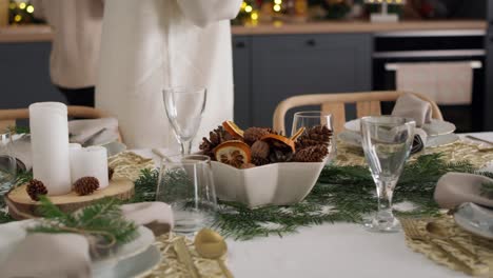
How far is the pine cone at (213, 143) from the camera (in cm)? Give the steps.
Edge pixels: (224, 128), (201, 154)
True span ≈ 6.8 cm
Span in the image = √((224 − 201)² + (154 − 128)²) = 35 px
Focal length ≈ 1130 px
Distance from the camera = focal length × true span / span in the image = 1130 × 6.8 / 35 = 219.5 cm
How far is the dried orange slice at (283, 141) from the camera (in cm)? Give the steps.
Edge pixels: (261, 137), (295, 150)
True span ≈ 7.0 cm
Span in the image = √((295 − 261)² + (150 − 137)²) = 36 px
Distance from the camera = focal length × true span / span in the image = 1130 × 7.0 / 36 = 219.7 cm
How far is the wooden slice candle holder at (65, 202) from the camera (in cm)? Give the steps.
Edge pixels: (7, 204), (134, 188)
True span ≈ 23.0 cm
Span in the image = √((134 − 7)² + (204 − 188)²) = 128 px
Distance from the camera = focal length × true span / span in the image = 1130 × 23.0 / 128 = 203.0 cm
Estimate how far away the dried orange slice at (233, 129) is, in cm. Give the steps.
Edge pixels: (224, 121), (242, 137)
True span ≈ 5.1 cm
Span in the image = √((242 − 224)² + (137 − 121)²) = 24 px
Distance from the camera = focal length × true span / span in the image = 1130 × 5.1 / 24 = 240.1 cm
